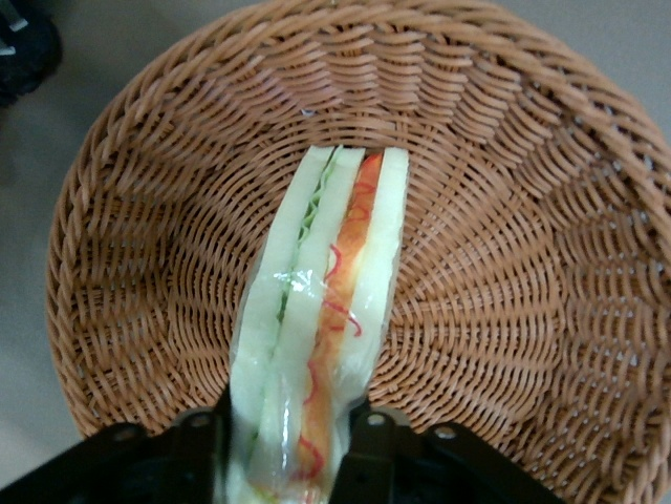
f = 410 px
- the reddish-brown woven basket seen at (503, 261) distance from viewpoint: 19.8 cm
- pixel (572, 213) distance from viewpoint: 17.9 cm
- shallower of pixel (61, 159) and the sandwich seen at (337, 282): the sandwich seen at (337, 282)
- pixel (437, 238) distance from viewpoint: 20.0 cm
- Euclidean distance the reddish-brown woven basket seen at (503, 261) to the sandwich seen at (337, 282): 9.6 cm
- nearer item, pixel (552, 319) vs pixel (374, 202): pixel (374, 202)
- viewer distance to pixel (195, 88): 17.0 cm
